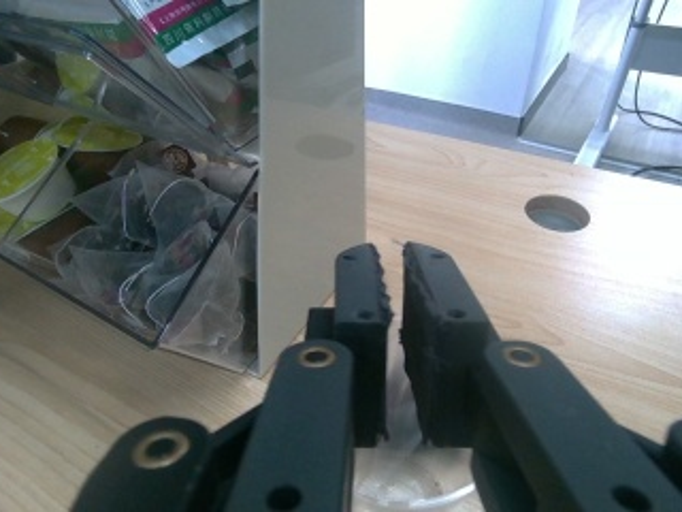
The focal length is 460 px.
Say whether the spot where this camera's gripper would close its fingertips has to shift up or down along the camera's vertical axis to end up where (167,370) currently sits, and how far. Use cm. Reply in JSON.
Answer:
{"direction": "down", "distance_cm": 6.1}

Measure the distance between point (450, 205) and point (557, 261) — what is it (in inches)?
3.83

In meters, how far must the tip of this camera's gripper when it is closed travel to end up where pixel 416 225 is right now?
0.265

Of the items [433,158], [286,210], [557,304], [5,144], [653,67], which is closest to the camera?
[286,210]

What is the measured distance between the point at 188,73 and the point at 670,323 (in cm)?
30.7

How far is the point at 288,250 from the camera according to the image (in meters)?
0.249

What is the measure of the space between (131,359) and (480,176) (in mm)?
319

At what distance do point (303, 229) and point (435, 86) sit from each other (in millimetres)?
1732

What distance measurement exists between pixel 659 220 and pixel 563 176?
0.087 meters

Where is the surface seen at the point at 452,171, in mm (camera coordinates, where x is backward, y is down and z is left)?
(-428, -78, -104)

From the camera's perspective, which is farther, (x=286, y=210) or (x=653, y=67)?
(x=653, y=67)

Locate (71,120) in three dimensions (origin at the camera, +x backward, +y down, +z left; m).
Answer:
(-0.314, -0.091, 0.181)

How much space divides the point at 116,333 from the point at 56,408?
5.5 cm

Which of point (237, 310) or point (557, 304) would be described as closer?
point (237, 310)

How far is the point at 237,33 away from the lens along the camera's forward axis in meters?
0.179

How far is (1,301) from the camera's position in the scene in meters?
0.328

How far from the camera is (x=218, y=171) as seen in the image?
29.0cm

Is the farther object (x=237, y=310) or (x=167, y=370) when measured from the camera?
(x=167, y=370)

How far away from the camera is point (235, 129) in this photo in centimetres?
19.6

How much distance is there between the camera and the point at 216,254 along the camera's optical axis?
0.685 feet

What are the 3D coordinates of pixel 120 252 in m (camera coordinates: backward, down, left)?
(-0.272, -0.002, 0.128)

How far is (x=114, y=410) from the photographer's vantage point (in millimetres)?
259

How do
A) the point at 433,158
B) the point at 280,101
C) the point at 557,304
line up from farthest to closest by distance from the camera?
the point at 433,158
the point at 557,304
the point at 280,101

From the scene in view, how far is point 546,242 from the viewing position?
0.348m

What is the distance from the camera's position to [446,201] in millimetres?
394

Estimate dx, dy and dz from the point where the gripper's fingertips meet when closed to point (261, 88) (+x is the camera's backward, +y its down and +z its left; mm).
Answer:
(-78, -75, 44)

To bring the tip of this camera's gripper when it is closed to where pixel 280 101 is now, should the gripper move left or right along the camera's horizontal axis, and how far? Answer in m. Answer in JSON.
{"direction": "left", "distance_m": 0.038}
